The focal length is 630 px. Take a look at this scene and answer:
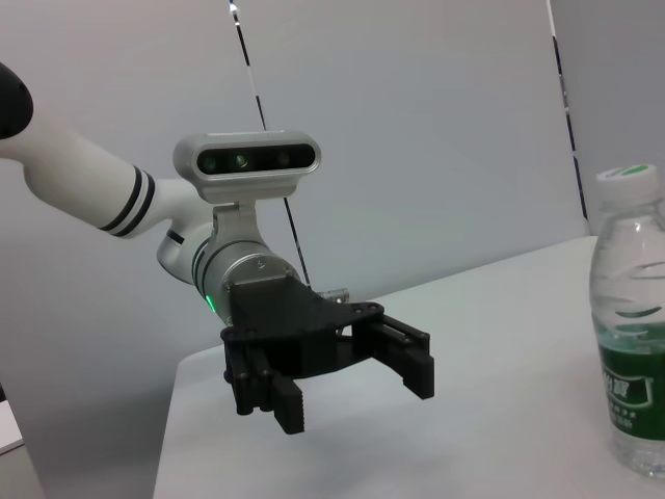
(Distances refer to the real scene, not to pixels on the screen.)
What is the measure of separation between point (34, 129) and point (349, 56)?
46.4cm

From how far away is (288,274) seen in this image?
43.9 centimetres

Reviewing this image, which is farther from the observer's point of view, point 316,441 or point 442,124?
point 442,124

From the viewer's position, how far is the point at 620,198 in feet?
1.113

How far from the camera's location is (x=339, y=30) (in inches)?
31.85

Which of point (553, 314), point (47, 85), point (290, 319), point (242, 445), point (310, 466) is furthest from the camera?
point (47, 85)

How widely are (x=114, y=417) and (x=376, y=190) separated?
0.458m

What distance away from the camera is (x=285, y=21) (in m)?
0.799

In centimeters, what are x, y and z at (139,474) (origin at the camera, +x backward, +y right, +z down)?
(-85.1, -26.8, 29.9)

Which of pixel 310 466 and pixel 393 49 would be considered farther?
pixel 393 49

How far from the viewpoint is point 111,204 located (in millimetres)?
494

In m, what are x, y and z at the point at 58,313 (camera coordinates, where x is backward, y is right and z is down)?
(-0.801, -0.354, 0.079)

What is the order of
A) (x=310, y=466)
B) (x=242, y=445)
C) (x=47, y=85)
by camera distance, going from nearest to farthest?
(x=310, y=466)
(x=242, y=445)
(x=47, y=85)

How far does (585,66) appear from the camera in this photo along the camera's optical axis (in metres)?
0.805

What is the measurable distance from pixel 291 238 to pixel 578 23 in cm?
45.5

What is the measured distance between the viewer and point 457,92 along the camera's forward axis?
0.842 metres

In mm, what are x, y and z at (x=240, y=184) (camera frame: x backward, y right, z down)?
(-424, -67, -45)

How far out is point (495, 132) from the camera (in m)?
0.859

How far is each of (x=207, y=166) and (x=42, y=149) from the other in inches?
5.29

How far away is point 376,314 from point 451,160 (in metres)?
0.509

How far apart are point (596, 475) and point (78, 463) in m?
0.687

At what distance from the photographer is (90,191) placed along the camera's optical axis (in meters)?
0.482

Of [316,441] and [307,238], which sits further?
[307,238]
